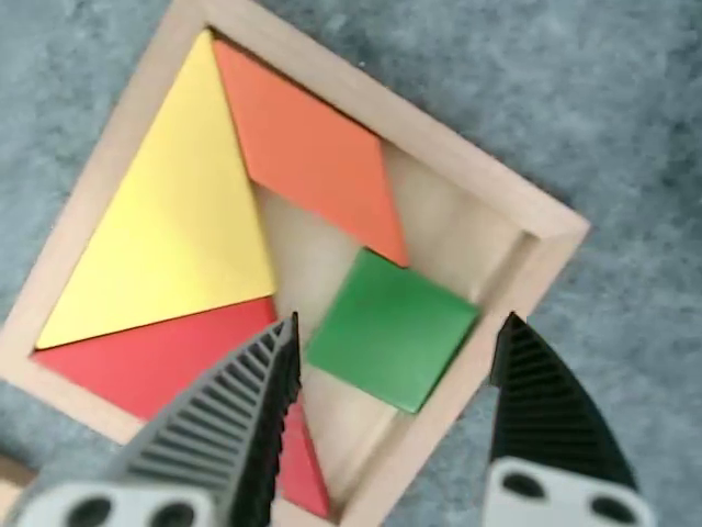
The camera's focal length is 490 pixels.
the square wooden tray at pixel <548, 235> → the green square at pixel <389, 331> length - 49 millimeters
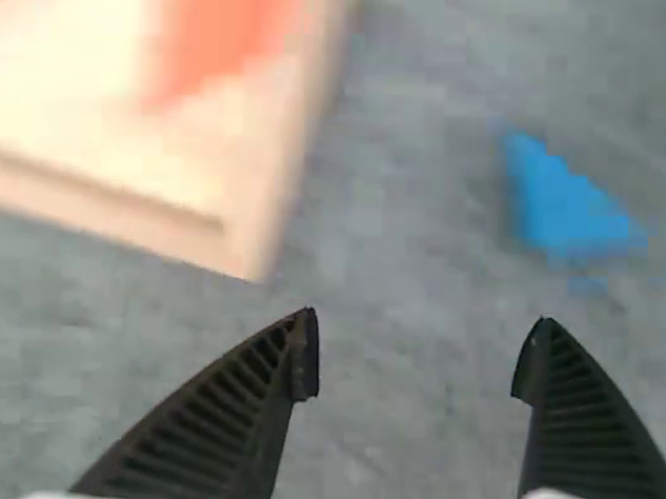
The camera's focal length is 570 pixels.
the spot at <496, 113> → the spot at <77, 139> length - 111 millimeters
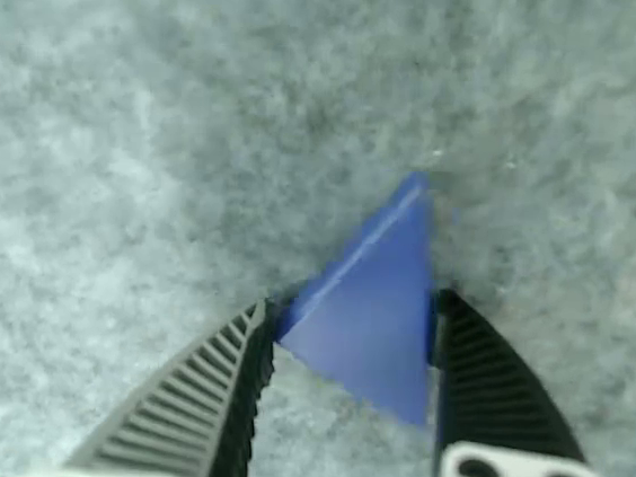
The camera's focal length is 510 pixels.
the dark blue triangle at pixel <370, 323> → the spot at <554, 424> length - 39 millimeters
